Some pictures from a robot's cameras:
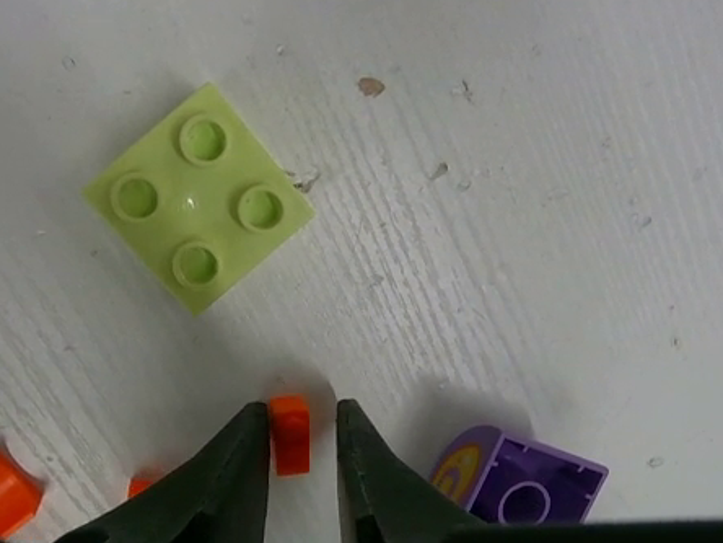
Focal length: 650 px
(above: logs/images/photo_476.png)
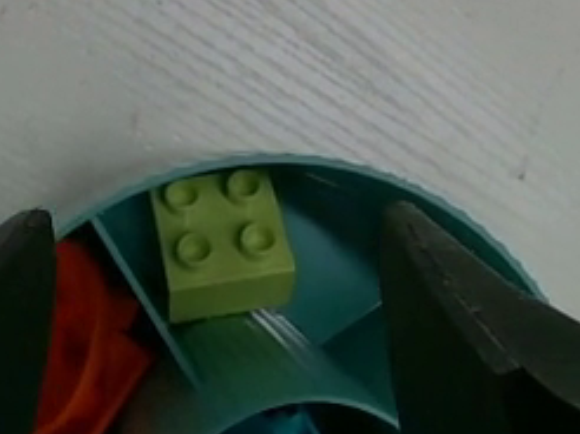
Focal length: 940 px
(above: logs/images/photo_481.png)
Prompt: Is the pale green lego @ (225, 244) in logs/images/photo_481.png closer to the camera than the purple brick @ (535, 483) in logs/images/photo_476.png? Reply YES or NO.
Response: NO

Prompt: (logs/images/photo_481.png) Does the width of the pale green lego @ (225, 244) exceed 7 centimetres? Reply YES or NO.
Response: NO

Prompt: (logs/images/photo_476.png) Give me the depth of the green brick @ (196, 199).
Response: 11.9 centimetres

